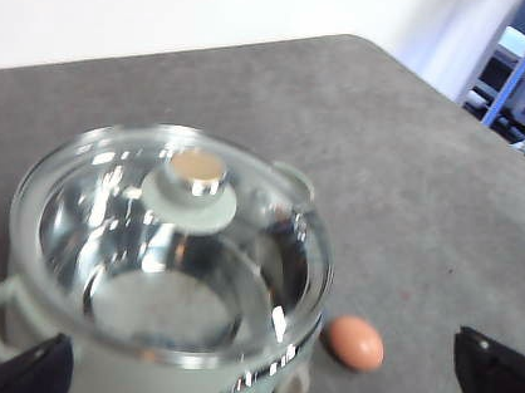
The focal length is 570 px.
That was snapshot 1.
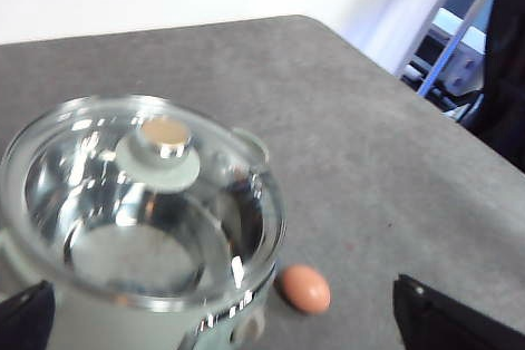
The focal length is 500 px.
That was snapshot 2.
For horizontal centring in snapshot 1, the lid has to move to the right.
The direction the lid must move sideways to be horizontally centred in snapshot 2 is right.
